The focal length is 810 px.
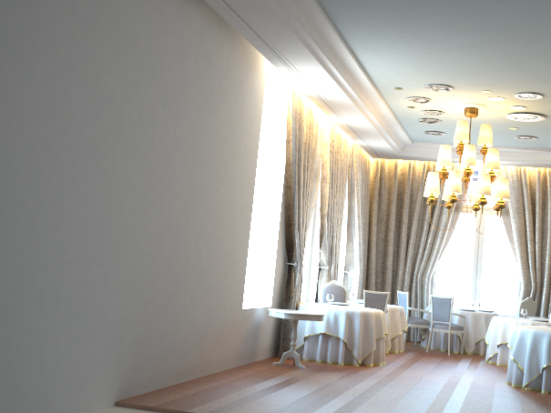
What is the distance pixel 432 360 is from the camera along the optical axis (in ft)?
46.2

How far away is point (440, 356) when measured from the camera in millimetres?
15071

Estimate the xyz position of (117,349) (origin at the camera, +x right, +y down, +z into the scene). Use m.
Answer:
(-1.45, 1.32, 7.66)

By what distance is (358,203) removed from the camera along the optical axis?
1696 centimetres

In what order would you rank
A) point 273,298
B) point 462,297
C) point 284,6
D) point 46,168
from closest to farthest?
point 46,168, point 284,6, point 273,298, point 462,297

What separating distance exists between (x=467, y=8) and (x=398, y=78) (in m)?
3.40

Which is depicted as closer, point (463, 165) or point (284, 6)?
point (284, 6)

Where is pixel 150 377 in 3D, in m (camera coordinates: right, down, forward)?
(-1.26, 1.73, 8.40)

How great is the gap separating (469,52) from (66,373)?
20.7 ft

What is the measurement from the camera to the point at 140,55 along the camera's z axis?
25.0 ft

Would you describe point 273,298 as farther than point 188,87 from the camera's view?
Yes

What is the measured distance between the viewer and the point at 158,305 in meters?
8.43

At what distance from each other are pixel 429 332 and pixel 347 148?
411 centimetres

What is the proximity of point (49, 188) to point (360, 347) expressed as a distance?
7058 millimetres

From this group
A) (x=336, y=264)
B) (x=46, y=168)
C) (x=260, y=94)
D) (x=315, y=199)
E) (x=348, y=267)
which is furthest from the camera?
(x=348, y=267)

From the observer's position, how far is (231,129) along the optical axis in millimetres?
10112

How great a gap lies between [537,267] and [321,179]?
575 cm

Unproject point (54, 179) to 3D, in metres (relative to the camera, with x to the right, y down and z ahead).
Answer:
(-1.72, -0.21, 6.40)

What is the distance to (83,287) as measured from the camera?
6.97 m

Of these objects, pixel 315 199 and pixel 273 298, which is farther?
pixel 315 199

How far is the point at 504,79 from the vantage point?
37.2 feet

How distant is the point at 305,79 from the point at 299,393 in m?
4.54

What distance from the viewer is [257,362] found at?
11.7 metres
